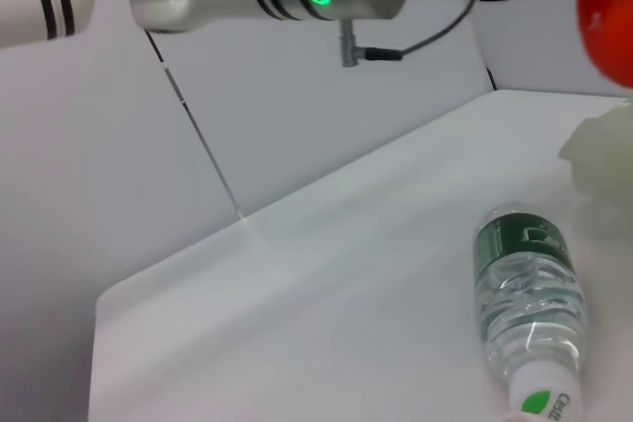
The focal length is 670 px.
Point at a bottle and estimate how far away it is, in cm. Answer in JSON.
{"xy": [531, 317], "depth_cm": 34.8}
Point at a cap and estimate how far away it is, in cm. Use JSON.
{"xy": [544, 389], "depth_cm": 30.4}
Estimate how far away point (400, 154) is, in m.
0.873
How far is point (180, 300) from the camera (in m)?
0.710
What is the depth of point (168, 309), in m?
0.699
